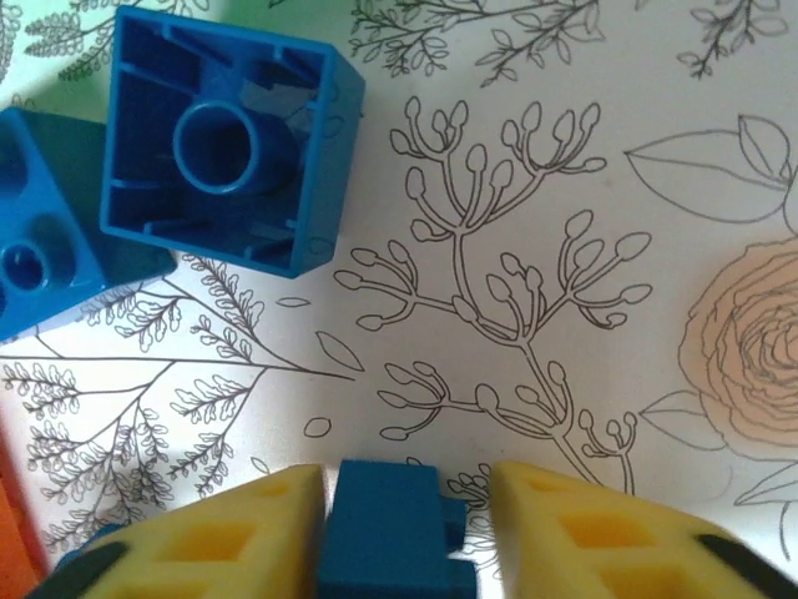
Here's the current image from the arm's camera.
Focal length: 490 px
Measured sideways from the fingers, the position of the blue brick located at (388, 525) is 0.4 centimetres to the left.
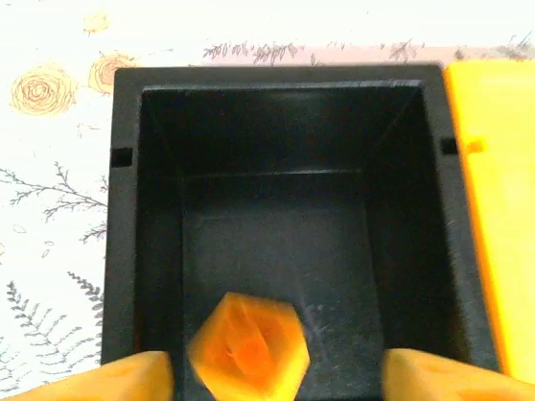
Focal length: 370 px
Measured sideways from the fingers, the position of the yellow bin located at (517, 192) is 8.4 centimetres to the right.
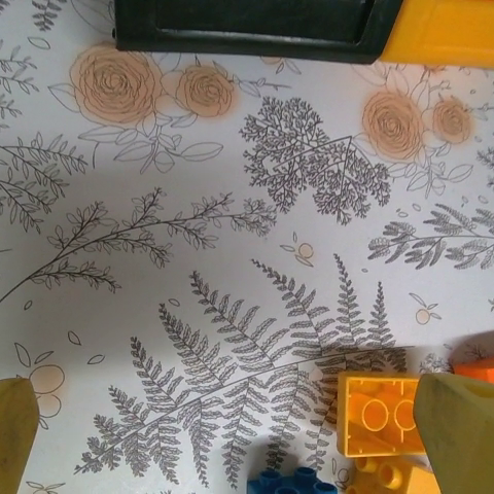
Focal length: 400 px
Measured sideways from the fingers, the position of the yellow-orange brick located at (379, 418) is 6.7 centimetres to the right.
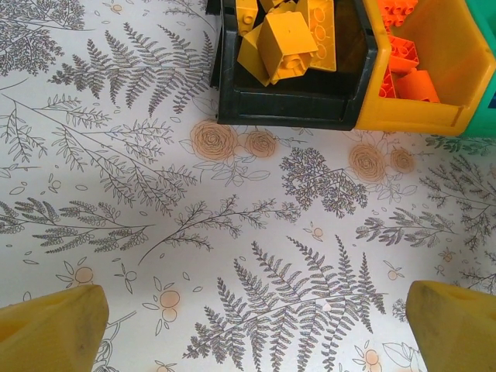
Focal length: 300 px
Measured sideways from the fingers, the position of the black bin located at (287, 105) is 2.6 centimetres to the right.
